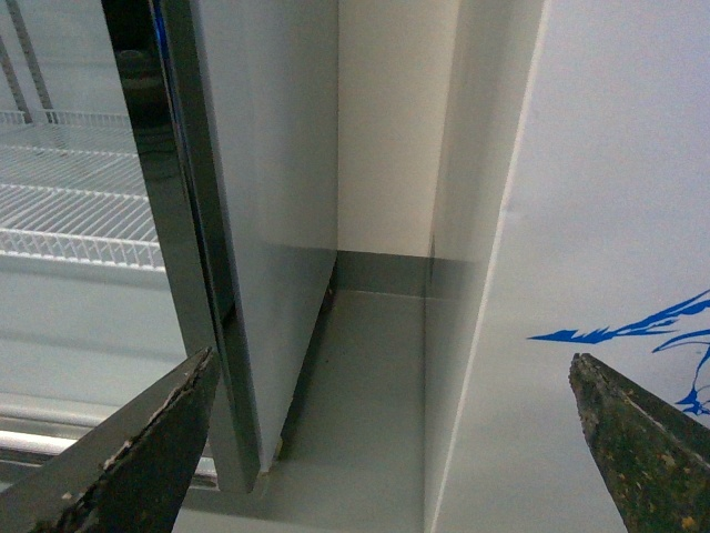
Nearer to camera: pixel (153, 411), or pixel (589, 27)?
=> pixel (153, 411)
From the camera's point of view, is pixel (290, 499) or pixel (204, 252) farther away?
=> pixel (290, 499)
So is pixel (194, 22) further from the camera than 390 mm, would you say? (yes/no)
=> no
